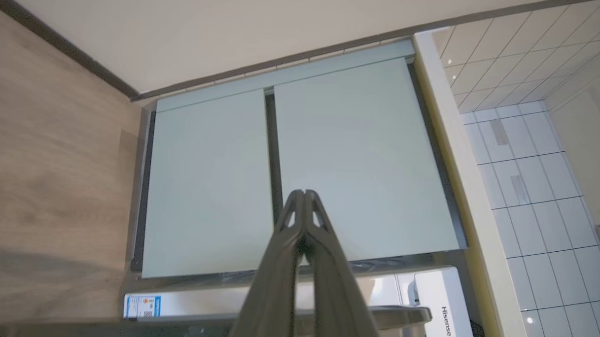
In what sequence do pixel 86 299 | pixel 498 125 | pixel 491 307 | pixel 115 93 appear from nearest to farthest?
1. pixel 491 307
2. pixel 86 299
3. pixel 115 93
4. pixel 498 125

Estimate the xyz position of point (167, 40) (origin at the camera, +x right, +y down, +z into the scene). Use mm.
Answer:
(-353, -342, 625)

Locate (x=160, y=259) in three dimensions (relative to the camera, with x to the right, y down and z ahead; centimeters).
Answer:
(-35.8, 23.4, 62.5)

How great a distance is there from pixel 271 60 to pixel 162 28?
11.35 inches

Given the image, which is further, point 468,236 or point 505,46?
point 505,46

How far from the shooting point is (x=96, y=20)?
56.5 cm

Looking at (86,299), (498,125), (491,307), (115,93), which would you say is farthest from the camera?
(498,125)

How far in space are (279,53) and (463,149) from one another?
0.527m

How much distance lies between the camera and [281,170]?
61.5cm

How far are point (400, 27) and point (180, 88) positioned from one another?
67.9 centimetres

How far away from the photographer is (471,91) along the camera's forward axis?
0.866 meters

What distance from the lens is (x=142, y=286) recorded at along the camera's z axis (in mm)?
642

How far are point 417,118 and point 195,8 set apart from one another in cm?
58.2

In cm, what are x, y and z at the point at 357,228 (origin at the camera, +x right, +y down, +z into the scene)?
(12.6, 13.1, 52.8)

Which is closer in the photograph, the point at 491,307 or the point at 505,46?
the point at 491,307

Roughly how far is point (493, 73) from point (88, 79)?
4.206 ft

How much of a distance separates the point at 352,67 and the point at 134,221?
77.8 centimetres

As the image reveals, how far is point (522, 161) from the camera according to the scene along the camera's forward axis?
907 millimetres

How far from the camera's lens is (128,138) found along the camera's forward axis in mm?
784

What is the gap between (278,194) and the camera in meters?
0.601

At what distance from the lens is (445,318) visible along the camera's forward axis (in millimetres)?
450

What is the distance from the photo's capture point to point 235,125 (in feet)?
2.265

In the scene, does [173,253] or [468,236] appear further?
[173,253]
